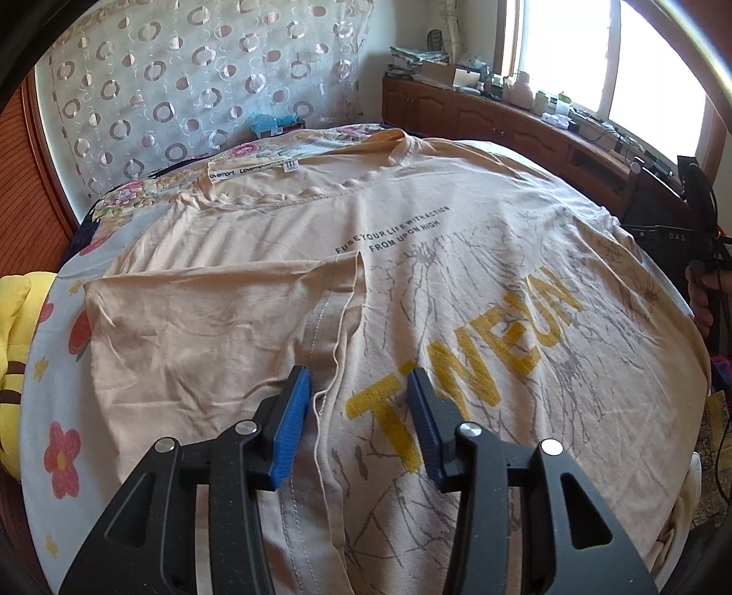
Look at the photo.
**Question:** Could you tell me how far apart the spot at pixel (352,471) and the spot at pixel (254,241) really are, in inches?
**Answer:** around 6.3 in

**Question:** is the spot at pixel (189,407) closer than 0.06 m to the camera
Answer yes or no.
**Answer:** no

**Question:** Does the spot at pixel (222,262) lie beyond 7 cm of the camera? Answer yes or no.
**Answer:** yes

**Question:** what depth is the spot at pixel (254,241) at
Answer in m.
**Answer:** around 0.189 m

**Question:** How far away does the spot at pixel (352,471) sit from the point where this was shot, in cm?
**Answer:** around 10.0 cm

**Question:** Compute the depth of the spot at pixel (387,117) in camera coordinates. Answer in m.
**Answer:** around 1.802 m

